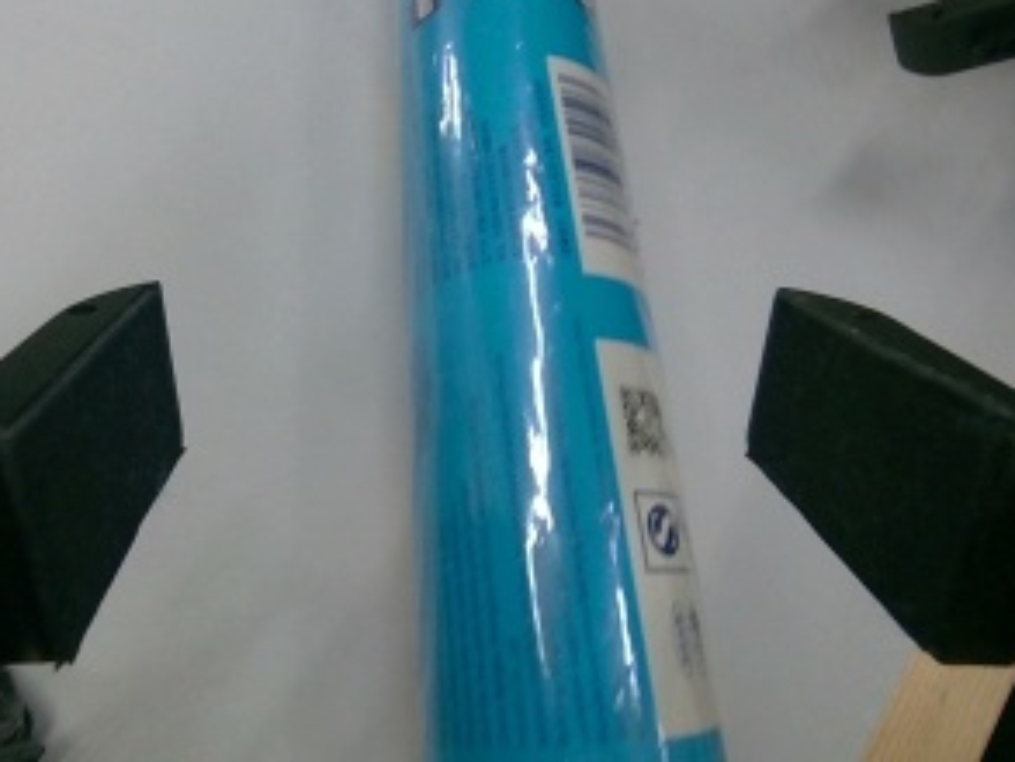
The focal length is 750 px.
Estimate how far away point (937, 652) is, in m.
0.074
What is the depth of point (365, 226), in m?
0.232
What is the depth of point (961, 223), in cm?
23.6
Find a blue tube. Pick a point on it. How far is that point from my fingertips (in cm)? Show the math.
Where the fingertips would meet: at (449, 314), depth ≈ 10.8 cm
Blue tube: at (538, 382), depth ≈ 15.6 cm
Ahead = object depth − fingertip depth = 15.6 − 10.8 = 4.8 cm
Right of the fingertips ≈ 2.1 cm
Down from the fingertips ≈ 1.2 cm
Total distance = √(ahead² + right² + down²) = √(4.8² + 2.1² + 1.2²) = 5.4 cm
